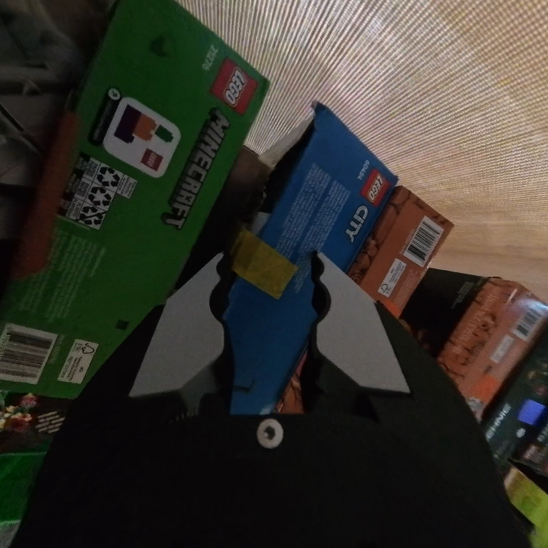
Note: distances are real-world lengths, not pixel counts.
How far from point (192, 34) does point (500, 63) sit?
156 millimetres

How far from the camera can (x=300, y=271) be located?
0.15m

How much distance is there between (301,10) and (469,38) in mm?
96

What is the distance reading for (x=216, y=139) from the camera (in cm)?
12.7

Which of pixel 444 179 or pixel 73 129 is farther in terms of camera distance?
pixel 444 179

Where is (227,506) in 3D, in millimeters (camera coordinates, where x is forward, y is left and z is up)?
(41, 8, -41)

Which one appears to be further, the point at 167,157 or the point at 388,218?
the point at 388,218

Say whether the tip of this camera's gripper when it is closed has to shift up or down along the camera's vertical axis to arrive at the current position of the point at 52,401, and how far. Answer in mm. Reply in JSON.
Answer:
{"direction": "down", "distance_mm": 162}

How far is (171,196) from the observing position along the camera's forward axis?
0.13 meters

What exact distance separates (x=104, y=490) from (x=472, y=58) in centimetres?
22.0

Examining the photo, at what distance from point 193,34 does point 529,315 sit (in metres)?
0.34

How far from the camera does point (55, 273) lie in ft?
0.39

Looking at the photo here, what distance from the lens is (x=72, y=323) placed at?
127 millimetres

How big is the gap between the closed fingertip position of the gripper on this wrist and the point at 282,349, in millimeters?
69

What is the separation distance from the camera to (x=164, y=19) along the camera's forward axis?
0.355ft

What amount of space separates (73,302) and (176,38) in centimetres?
14.4

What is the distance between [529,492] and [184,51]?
4.467 feet

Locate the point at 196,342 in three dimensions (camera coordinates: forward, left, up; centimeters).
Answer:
(7.6, 2.6, -2.3)

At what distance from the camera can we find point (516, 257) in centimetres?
29.5

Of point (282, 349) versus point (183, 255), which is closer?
point (183, 255)

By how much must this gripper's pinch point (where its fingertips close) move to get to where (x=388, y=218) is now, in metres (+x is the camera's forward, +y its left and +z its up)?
(0.010, -0.083, 0.026)

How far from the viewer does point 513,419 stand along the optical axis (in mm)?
244

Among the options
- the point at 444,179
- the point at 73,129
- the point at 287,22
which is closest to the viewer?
the point at 73,129

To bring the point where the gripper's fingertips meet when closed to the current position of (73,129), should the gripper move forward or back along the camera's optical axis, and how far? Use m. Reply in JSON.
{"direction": "back", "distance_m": 0.045}

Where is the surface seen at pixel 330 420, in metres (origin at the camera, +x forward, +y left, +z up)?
(0.052, -0.013, -0.033)

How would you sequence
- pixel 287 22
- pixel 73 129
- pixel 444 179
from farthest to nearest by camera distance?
1. pixel 444 179
2. pixel 287 22
3. pixel 73 129

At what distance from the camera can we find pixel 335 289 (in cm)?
10.0
